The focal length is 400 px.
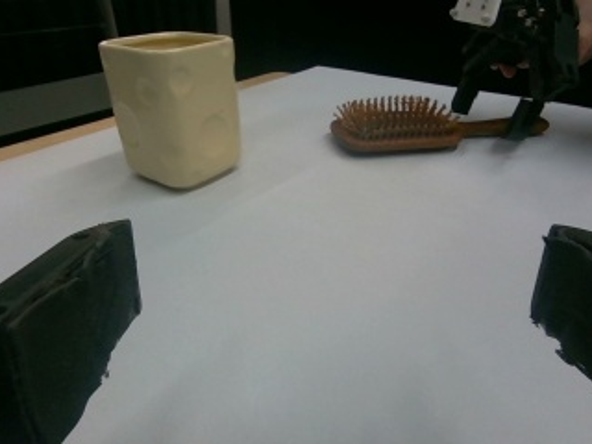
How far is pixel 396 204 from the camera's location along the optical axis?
0.317m

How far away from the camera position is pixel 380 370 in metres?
0.187

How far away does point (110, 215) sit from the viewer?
30.4 centimetres

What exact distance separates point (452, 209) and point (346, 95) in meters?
0.325

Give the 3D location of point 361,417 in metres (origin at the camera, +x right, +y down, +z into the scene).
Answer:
(0.027, 0.082, 0.168)

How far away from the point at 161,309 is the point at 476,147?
350mm

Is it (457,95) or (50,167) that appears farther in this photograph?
(457,95)

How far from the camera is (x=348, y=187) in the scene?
0.341m

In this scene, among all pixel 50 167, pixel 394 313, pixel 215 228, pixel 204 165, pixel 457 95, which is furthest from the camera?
pixel 457 95

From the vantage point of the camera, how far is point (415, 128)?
15.72 inches

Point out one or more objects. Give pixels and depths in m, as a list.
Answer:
- hairbrush (396,126): 0.401 m

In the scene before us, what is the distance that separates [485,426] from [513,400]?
21 mm

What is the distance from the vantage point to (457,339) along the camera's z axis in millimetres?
202

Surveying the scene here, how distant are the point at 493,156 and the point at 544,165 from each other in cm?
4.6

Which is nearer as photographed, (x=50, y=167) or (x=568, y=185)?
(x=568, y=185)

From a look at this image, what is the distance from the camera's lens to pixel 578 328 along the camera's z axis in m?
0.074

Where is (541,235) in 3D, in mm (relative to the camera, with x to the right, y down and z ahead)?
(172, 10, 280)

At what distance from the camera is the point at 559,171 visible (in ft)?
1.208
